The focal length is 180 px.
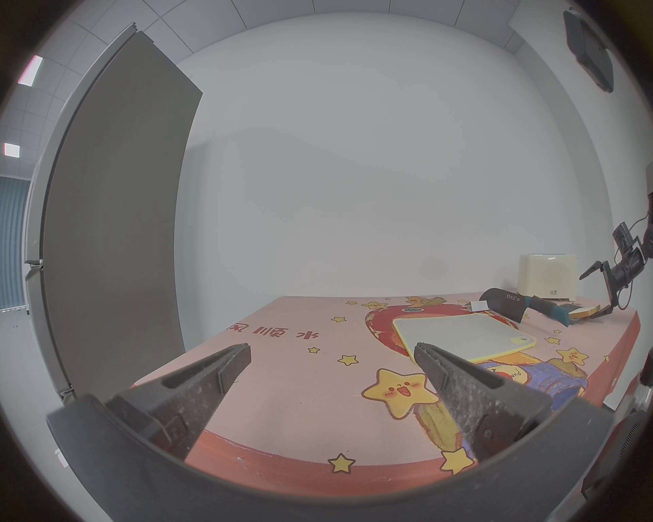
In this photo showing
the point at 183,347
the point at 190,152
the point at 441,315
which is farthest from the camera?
the point at 190,152

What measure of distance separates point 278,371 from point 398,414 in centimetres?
15.7

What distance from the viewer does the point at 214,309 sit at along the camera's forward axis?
0.696 meters

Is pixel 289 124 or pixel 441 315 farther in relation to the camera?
pixel 289 124

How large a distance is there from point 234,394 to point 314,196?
2.094ft

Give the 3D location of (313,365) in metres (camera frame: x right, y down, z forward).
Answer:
(-0.019, 0.151, 0.228)

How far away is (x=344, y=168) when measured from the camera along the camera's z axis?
2.100 ft

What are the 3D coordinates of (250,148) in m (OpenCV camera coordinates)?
(-0.345, -0.503, 0.679)

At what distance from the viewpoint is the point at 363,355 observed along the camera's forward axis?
25.0 cm

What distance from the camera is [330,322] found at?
39.4 cm

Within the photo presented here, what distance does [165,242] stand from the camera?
18.03 inches

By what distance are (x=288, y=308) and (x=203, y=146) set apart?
0.932 m

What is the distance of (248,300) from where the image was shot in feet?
2.227

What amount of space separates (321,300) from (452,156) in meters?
0.812

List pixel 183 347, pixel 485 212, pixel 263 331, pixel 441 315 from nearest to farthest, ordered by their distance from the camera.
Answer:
pixel 263 331 < pixel 441 315 < pixel 183 347 < pixel 485 212

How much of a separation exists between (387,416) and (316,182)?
696 millimetres

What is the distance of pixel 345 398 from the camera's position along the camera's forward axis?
16.1cm

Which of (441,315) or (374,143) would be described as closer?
(441,315)

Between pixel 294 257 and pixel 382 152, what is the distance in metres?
0.547

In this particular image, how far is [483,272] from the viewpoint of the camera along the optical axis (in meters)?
0.585

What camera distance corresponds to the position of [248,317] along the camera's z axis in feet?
1.356

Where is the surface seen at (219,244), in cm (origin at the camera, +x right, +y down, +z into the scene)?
(-46.4, -6.7, 69.1)

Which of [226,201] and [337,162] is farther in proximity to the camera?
[226,201]
